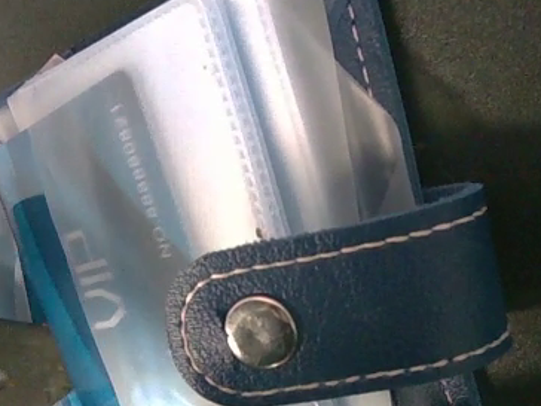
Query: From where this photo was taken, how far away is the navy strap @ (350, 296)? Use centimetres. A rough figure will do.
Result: 7 cm, roughly.
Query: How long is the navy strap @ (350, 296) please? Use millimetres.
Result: It's 44 mm long.
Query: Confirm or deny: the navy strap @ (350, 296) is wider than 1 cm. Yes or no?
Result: Yes.
